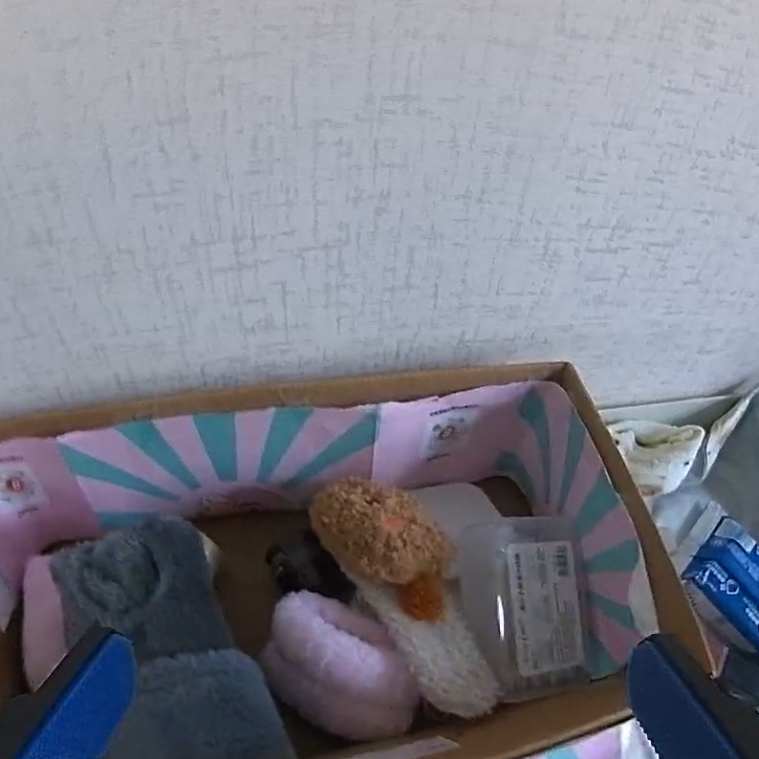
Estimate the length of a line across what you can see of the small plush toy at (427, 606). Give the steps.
True span: about 12.2 cm
Endpoints: (345, 480), (493, 706)
Span in pixels = sqrt((493 - 345)^2 + (706 - 480)^2) = 270 px
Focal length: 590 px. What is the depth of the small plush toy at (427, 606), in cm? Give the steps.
Distance = focal length * true span / span in pixels = 590 * 12.2 / 270 = 26.7 cm
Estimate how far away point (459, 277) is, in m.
0.231
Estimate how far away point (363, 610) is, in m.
0.271
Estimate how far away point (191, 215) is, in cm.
18.0
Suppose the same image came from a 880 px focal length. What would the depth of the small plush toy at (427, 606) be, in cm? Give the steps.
Distance = focal length * true span / span in pixels = 880 * 12.2 / 270 = 39.8 cm
